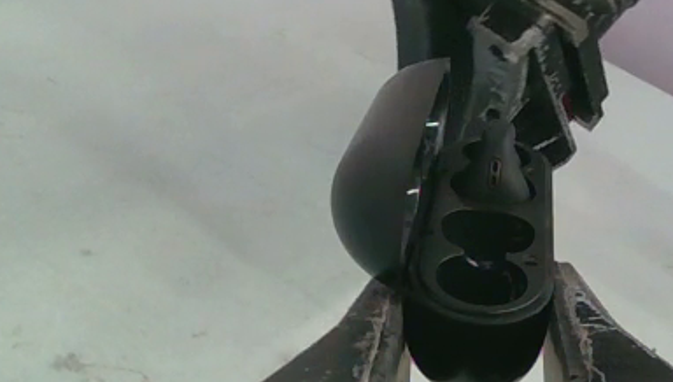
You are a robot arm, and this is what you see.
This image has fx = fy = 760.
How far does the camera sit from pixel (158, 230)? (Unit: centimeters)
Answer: 43.7 centimeters
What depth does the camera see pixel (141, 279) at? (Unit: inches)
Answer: 15.9 inches
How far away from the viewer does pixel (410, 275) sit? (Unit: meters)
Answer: 0.119 meters
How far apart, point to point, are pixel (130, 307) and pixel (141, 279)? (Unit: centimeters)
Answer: 1.9 centimeters
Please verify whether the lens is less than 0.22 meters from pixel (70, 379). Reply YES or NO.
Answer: NO
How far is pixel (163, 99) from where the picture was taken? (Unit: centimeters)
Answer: 54.1 centimeters
